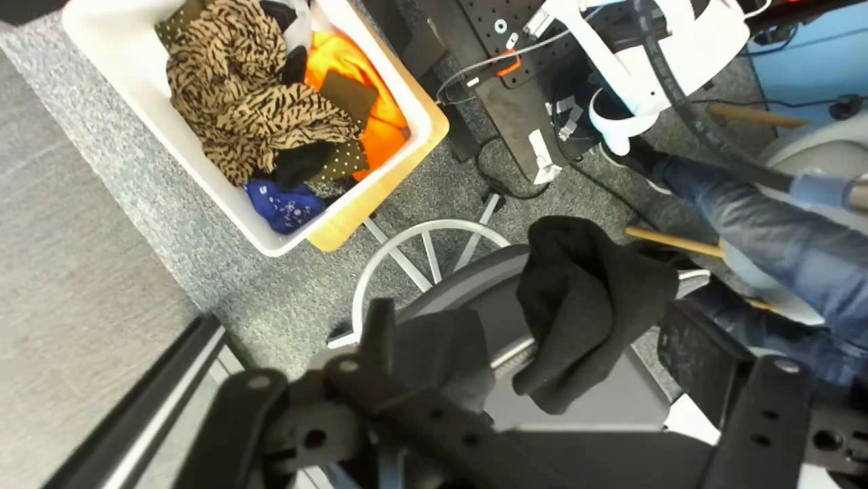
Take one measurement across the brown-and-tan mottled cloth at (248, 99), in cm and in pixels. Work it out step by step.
Real span ~ 21.9 cm
Endpoints: (189, 23), (288, 149)
Span in pixels = sqrt((288 - 189)**2 + (149 - 23)**2) = 160 px
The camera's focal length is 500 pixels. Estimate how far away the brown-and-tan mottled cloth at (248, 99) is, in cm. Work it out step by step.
Distance = focal length * real span / span in pixels = 500 * 21.9 / 160 = 68.4 cm
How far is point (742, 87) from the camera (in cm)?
167.7
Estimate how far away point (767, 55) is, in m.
1.590
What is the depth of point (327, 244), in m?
0.841
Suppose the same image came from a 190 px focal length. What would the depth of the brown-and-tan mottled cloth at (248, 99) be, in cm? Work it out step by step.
Distance = focal length * real span / span in pixels = 190 * 21.9 / 160 = 26.0 cm
